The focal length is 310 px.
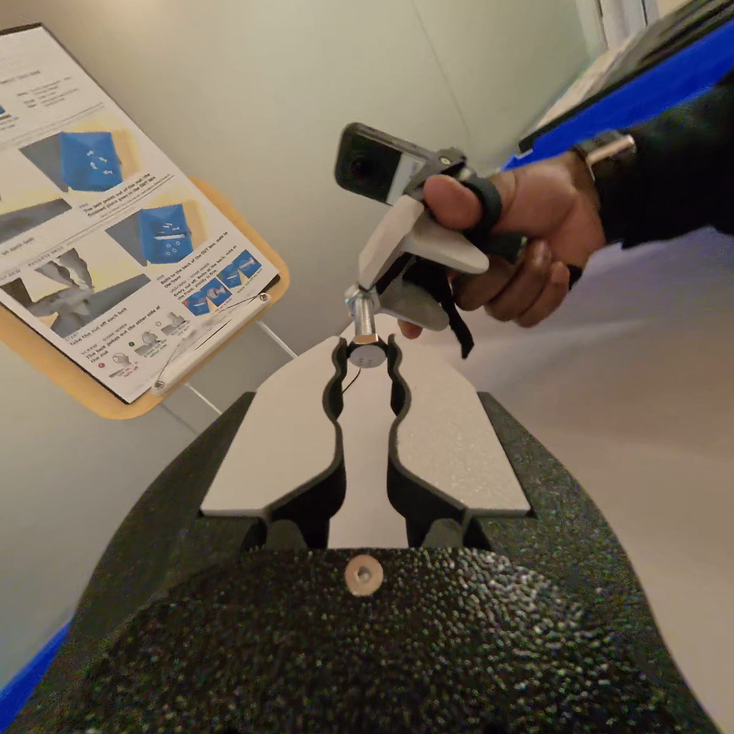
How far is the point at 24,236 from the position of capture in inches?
14.78

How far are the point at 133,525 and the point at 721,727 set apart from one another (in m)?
0.18

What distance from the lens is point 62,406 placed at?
1.401 feet

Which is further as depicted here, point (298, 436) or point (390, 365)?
point (390, 365)

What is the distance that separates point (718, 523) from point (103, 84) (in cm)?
77.4

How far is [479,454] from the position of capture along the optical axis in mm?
76

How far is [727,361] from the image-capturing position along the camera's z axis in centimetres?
17.2

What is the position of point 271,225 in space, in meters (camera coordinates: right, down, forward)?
(-0.182, -0.271, 0.589)

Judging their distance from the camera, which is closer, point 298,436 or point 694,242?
point 298,436

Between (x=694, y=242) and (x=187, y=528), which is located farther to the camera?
(x=694, y=242)

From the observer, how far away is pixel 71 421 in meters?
0.43

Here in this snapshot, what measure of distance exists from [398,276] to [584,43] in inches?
79.07

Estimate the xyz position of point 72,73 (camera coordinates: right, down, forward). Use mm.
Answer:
(-398, -395, 416)

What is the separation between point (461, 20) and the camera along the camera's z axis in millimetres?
889

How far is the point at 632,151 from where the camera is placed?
19.0 centimetres

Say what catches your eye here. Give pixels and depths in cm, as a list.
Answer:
- bolt [364, 322]: 13.7 cm
- wooden board [238, 222]: 48.6 cm
- printed instruction sheet [99, 222]: 41.1 cm

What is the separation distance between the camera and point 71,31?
1.397 feet

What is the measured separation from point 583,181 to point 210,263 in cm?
45.9
